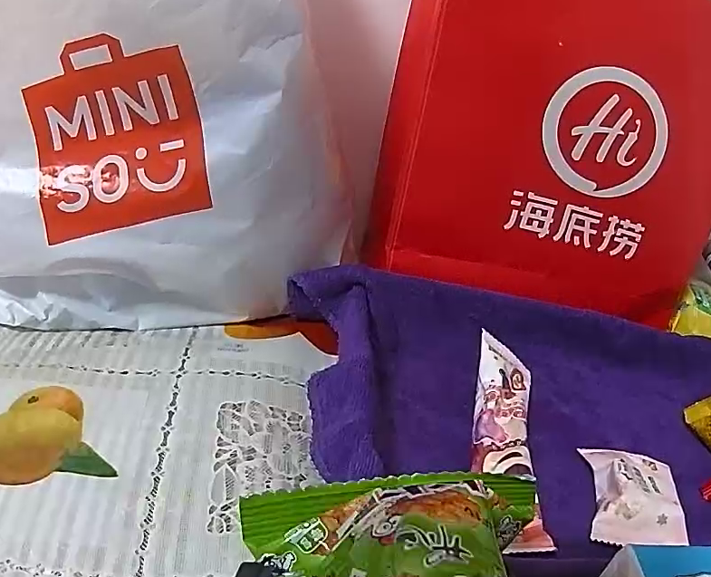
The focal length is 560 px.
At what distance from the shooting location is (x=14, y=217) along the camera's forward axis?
258mm

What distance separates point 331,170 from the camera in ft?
1.037

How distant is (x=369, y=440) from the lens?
7.93 inches

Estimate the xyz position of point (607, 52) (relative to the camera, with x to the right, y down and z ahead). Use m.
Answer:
(0.140, -0.147, 0.282)

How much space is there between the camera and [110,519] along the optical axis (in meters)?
0.188

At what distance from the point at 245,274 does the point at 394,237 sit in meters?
0.093

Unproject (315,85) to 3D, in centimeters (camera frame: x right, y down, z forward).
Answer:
(-2.1, -10.7, 27.8)

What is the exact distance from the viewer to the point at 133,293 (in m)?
0.297

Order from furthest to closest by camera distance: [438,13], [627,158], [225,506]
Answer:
[627,158] → [438,13] → [225,506]

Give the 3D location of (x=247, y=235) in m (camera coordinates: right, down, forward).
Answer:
(-0.056, -0.029, 0.289)

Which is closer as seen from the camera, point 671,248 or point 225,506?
point 225,506

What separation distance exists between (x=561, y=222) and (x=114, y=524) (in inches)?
11.69

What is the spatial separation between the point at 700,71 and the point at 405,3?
202 millimetres

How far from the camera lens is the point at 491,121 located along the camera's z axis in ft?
0.995

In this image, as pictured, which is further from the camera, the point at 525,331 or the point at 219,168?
the point at 525,331

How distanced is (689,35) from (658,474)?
0.263 m

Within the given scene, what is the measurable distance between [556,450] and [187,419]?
186 millimetres

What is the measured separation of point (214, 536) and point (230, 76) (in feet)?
0.659

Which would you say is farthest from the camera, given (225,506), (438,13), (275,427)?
(438,13)

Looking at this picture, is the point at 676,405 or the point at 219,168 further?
the point at 676,405

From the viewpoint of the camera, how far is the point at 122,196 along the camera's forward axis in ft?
0.862

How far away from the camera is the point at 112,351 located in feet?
0.933

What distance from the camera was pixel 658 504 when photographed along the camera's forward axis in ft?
0.689
